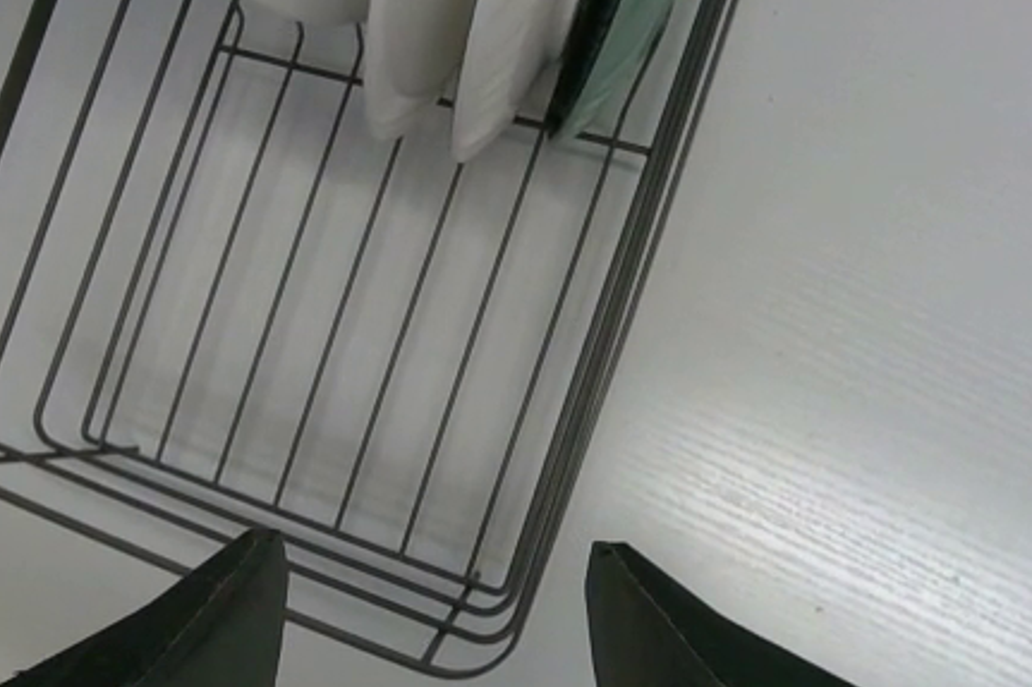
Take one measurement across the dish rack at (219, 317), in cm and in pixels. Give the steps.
True size ≈ 28.0 cm
Opposite edges: (15, 53), (644, 270)
Size in pixels = √((644 - 15)² + (270 - 53)²) = 665 px
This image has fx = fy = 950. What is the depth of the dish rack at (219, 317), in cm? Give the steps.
Distance from the camera = focal length × true size / size in pixels = 950 × 28.0 / 665 = 40.0 cm
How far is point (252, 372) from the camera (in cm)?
43.1
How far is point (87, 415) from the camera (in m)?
0.448
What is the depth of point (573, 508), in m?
0.397
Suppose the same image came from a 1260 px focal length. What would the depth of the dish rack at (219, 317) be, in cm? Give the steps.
Distance from the camera = focal length × true size / size in pixels = 1260 × 28.0 / 665 = 53.1 cm
